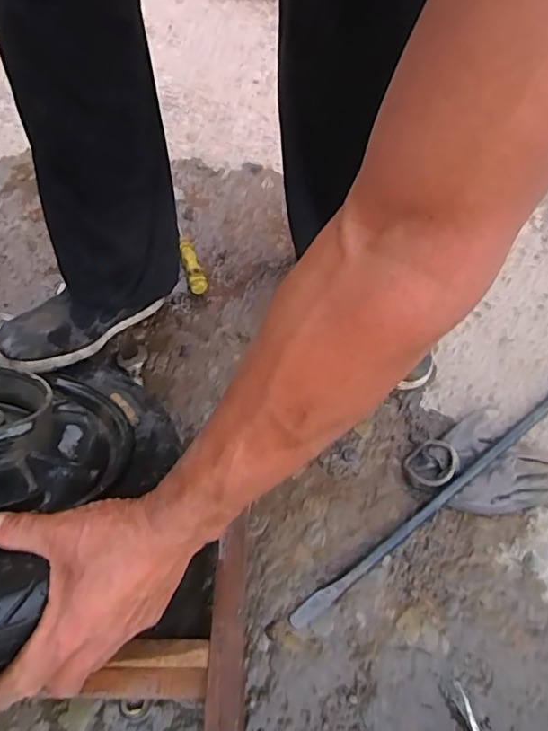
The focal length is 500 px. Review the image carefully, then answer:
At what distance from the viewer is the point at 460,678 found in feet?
1.694

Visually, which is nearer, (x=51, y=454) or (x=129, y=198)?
(x=51, y=454)

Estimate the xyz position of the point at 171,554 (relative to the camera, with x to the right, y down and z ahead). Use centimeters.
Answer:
(-6.9, 12.5, 34.1)

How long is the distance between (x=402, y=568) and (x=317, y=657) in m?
0.131

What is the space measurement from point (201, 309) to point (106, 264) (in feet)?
0.617

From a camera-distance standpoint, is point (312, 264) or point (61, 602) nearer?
point (312, 264)

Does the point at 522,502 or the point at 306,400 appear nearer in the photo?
the point at 306,400

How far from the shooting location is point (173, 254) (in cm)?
65.5

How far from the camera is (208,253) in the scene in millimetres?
803

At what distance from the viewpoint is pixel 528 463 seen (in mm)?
635

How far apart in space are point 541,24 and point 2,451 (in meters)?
0.436

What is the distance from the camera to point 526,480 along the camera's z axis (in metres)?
0.613

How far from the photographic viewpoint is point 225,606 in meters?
0.464

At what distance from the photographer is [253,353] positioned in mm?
296

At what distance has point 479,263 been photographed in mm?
217

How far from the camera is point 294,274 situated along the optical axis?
0.278 metres

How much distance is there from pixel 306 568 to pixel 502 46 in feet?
1.681

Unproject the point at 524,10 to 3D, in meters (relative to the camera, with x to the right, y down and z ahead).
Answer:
(0.078, -0.111, 0.152)

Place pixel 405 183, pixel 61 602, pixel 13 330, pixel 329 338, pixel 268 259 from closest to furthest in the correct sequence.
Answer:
pixel 405 183 < pixel 329 338 < pixel 61 602 < pixel 13 330 < pixel 268 259

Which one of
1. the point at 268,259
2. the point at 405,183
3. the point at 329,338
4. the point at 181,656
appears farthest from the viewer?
the point at 268,259

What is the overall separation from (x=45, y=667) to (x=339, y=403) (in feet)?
0.813

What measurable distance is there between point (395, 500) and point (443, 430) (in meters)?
0.116

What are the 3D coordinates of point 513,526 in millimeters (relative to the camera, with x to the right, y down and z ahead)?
(282, 189, 610)
